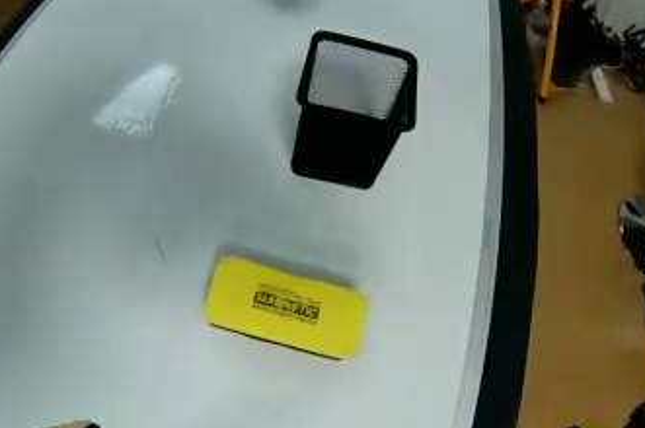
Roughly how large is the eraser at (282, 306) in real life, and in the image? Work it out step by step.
True size ≈ 11.0 cm
Edge pixels: (209, 285), (363, 330)
Size in pixels = sqrt((363 - 209)^2 + (330 - 285)^2) = 160 px
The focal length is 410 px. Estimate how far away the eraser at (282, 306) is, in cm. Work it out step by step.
Depth = focal length * true size / size in pixels = 410 * 11.0 / 160 = 28.2 cm
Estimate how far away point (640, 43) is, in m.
1.836
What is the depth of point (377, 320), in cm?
31.4
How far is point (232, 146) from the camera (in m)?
0.338
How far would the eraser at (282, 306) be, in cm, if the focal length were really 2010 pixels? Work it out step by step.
Depth = focal length * true size / size in pixels = 2010 * 11.0 / 160 = 138.2 cm
